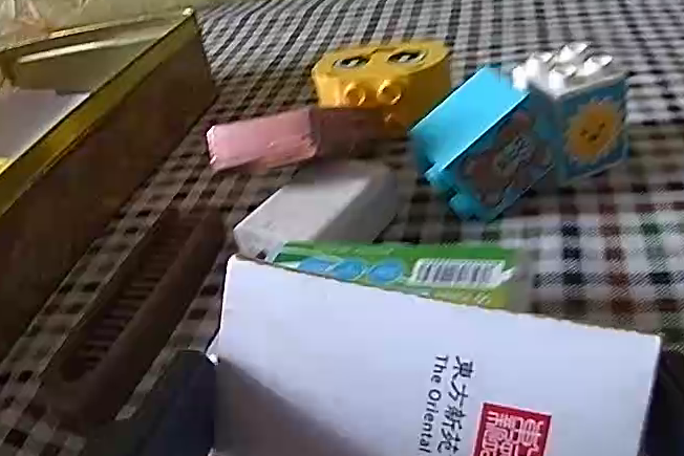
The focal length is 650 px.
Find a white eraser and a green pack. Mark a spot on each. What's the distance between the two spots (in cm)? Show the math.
White eraser: at (329, 207), depth ≈ 21.1 cm
Green pack: at (408, 273), depth ≈ 17.0 cm
Gap across the image ≈ 3.1 cm
Depth gap = 21.1 - 17.0 = 4.1 cm
Total distance = sqrt(gap across the image^2 + depth gap^2) = sqrt(3.1^2 + 4.1^2) = 5.1 cm
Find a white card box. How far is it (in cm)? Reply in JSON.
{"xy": [434, 414], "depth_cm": 9.7}
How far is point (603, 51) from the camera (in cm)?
33.1
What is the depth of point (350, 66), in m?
0.288
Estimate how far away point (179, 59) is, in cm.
32.2
